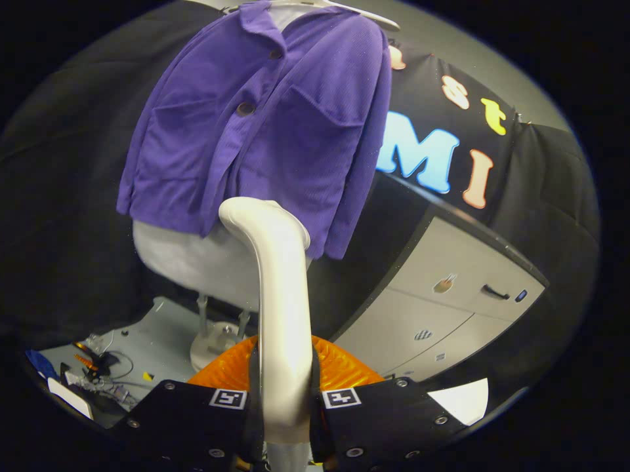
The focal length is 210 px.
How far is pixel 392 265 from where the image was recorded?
0.306 meters

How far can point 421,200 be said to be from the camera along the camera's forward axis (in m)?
0.275

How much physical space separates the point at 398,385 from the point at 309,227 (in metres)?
0.227

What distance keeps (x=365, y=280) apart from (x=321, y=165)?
23.9 centimetres

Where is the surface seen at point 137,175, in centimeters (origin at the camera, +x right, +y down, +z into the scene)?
(-26.6, -11.4, 23.4)

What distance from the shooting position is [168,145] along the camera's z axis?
0.227m

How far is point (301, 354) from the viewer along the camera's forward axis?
0.093 m

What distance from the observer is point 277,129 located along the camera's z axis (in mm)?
220

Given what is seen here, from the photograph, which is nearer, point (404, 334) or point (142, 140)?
point (142, 140)

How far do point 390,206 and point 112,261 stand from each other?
1026 mm

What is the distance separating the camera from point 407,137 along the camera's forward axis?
26.19 inches

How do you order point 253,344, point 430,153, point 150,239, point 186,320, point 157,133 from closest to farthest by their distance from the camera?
point 253,344
point 157,133
point 150,239
point 430,153
point 186,320

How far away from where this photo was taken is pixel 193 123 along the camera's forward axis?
22.2 centimetres

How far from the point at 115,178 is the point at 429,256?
94.8 cm

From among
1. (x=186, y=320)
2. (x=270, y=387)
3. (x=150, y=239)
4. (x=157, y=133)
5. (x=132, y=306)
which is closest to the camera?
(x=270, y=387)

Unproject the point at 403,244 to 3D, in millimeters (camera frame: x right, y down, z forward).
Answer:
(128, 13, 292)

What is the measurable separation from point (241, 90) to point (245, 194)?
0.512 feet

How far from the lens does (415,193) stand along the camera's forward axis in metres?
0.300

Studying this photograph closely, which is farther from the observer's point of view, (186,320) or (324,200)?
(186,320)

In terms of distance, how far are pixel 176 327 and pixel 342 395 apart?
4.261 ft

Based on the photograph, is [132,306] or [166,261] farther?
[132,306]

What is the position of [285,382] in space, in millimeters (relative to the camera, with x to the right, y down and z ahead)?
(-11, 80, 79)

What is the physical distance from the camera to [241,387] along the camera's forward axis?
67 mm
